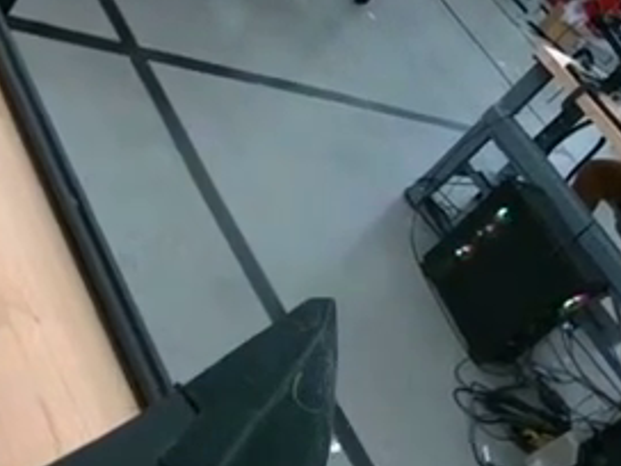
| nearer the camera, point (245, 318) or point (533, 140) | point (245, 318) |
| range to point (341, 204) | 2.6 metres |
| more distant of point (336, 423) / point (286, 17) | point (286, 17) |
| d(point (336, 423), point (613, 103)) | 1.5 metres |
